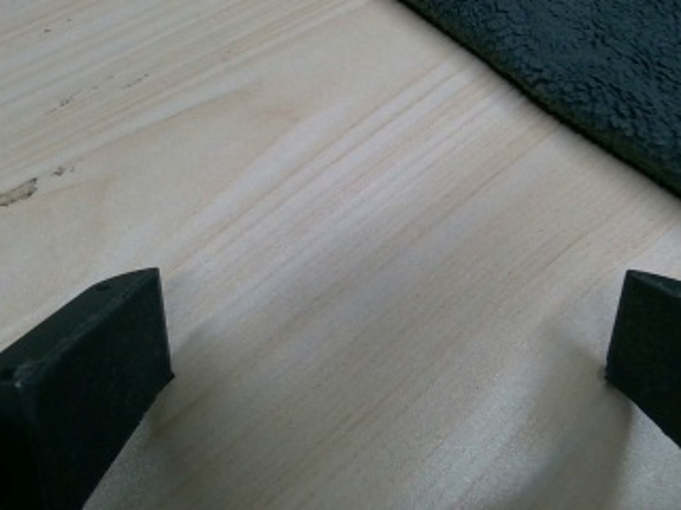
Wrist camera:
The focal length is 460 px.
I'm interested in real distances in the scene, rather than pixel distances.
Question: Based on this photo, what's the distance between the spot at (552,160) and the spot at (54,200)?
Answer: About 133 millimetres.

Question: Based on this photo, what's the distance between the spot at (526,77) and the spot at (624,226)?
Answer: About 50 millimetres.

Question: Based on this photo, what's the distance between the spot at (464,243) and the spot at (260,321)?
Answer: About 53 millimetres.

